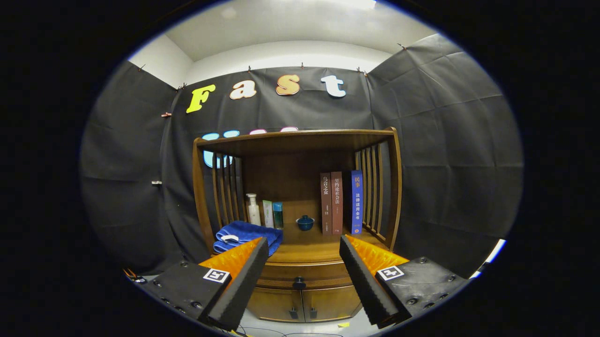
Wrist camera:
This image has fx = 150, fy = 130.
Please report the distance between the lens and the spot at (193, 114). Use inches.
Close to 39.4 in.
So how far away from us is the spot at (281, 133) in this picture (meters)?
The depth is 0.359 m.
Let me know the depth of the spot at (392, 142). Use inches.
It's about 14.2 in away.
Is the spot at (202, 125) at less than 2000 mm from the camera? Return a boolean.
true
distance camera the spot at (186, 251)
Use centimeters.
Maybe 90.4 cm.
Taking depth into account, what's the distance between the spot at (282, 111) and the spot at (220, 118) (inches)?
Looks like 20.7 in.
